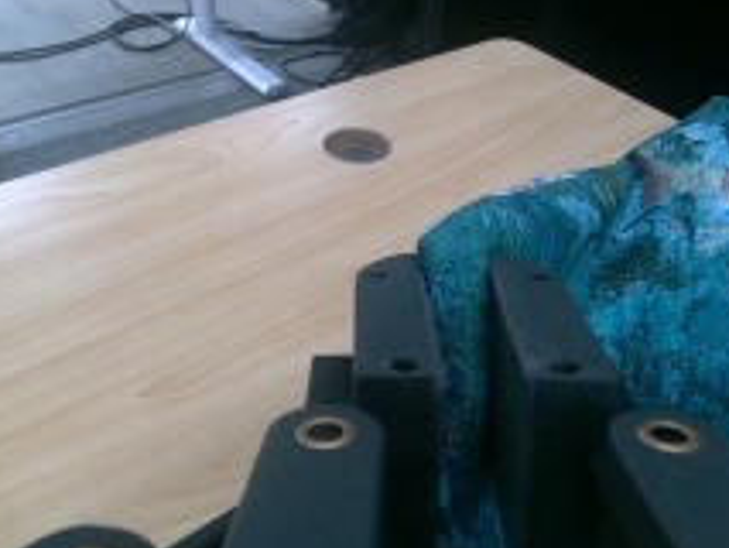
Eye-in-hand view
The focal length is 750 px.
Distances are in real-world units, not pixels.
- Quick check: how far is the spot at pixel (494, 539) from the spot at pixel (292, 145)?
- 46.9cm
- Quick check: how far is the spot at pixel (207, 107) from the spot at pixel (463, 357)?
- 185.2cm
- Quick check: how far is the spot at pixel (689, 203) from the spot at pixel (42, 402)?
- 30.2cm
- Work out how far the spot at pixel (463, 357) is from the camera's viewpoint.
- 9.8cm
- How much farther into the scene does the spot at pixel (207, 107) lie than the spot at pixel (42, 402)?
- 150.6cm
